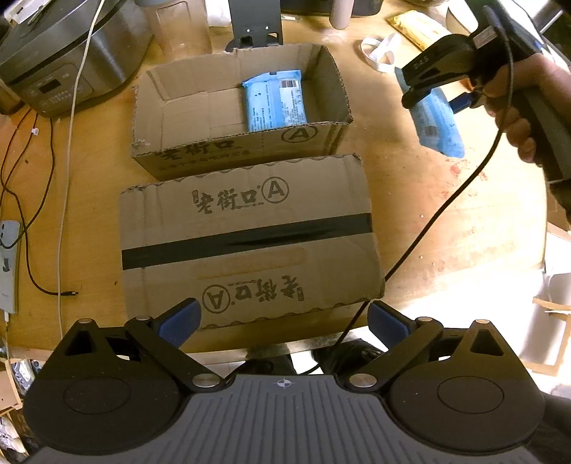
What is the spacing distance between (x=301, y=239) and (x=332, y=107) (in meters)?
0.178

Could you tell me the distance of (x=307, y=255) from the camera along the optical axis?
0.719 feet

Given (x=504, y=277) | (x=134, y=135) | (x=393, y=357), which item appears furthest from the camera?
(x=504, y=277)

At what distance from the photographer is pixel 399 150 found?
336mm

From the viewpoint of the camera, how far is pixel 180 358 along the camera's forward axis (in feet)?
0.221

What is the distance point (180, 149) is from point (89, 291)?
22.9 cm

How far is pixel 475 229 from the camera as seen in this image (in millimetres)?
328

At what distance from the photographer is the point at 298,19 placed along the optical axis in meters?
0.366

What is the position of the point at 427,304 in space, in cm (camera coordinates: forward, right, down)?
(31.0, 19.3, 8.7)

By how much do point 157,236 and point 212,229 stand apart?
5.0cm

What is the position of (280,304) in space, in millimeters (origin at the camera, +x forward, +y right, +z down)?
(212, -2, 53)

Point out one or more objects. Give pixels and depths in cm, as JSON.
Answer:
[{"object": "flattened cardboard box", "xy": [246, 236], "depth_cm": 21.8}, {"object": "open box", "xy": [236, 157], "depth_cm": 28.4}]

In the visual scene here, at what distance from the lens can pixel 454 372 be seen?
0.054 m

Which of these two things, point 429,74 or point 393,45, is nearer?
point 429,74

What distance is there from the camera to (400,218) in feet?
1.057

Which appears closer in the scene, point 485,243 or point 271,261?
point 271,261

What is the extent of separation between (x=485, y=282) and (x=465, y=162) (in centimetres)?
19.4

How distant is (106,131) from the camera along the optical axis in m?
0.316
